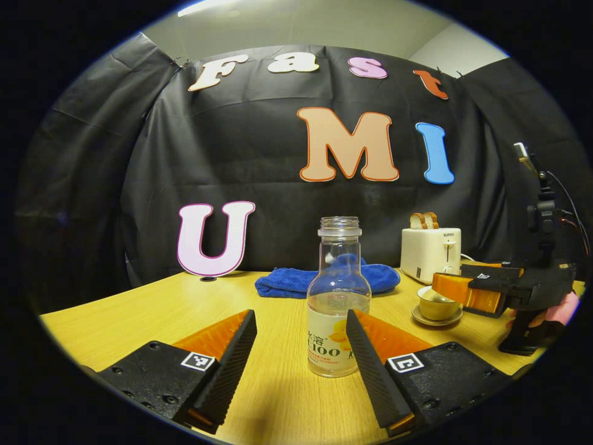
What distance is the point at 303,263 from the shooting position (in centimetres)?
63.5

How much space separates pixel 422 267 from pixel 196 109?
1019 millimetres

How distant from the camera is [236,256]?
1.902ft

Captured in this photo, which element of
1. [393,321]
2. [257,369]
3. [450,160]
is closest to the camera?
[257,369]

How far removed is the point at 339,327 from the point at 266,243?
51.0 centimetres

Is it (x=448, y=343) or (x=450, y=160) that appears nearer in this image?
(x=448, y=343)

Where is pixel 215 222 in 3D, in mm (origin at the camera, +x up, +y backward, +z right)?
(0, -626, -271)

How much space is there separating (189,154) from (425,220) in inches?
32.69

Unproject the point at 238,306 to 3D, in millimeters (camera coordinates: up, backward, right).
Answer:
(-188, -348, -116)

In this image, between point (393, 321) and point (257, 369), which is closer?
point (257, 369)

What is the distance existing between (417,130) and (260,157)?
64.3 centimetres

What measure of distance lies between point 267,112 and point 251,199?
0.37 m

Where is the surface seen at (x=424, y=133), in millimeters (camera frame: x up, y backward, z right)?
(417, -607, 514)

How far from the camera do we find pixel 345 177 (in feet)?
2.03

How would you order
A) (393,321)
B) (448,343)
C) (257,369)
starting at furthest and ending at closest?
(393,321) → (257,369) → (448,343)

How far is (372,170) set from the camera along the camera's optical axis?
24.09 inches

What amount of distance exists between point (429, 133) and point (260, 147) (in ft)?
2.25

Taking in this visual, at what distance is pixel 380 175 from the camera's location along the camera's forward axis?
612 millimetres

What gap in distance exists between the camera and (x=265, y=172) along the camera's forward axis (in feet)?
2.04

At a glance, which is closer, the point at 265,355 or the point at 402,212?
the point at 265,355

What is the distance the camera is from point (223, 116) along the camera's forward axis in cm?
61.4

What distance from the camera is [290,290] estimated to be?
0.40m

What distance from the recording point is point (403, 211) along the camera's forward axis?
2.039 ft
